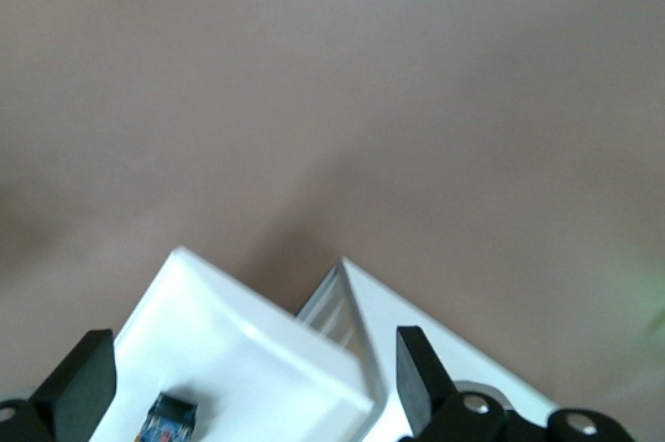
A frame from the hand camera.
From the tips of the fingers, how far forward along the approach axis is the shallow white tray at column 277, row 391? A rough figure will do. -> Around 20 cm forward.
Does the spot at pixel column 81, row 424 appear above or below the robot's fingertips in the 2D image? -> In the 2D image, the spot at pixel column 81, row 424 is below the robot's fingertips.
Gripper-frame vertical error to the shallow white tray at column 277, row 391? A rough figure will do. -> It's 15 cm down.
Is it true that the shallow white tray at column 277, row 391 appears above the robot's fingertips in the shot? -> No.
